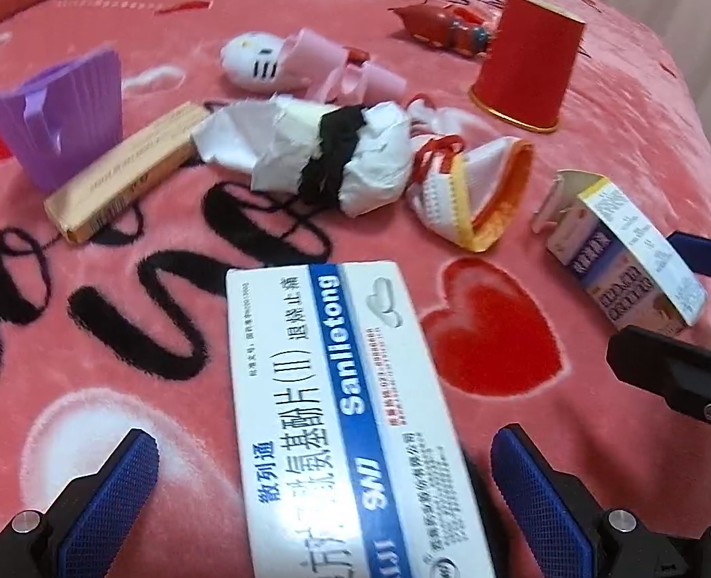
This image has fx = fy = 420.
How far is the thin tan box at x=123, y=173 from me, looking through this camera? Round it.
Roughly 16cm from the viewpoint.

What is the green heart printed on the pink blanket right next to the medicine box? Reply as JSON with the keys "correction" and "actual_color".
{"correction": "The heart next to the medicine box is not green.", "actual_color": "red"}

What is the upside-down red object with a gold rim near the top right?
A paper cup

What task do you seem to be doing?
Picking up the Sanlietong medicine box

